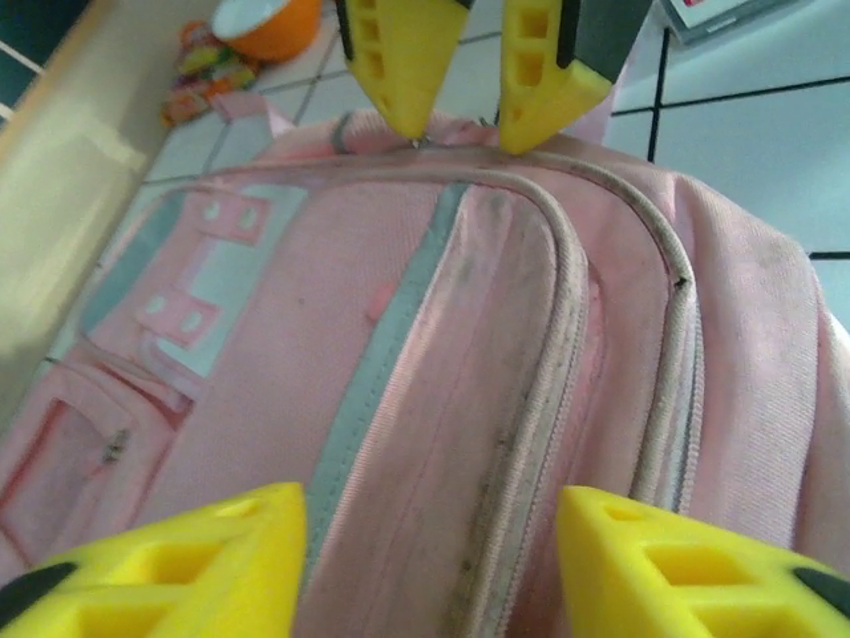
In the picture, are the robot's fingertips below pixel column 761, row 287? yes
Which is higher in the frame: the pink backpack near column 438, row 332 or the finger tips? the pink backpack near column 438, row 332
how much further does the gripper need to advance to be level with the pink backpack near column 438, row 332 approximately 6.6 centimetres
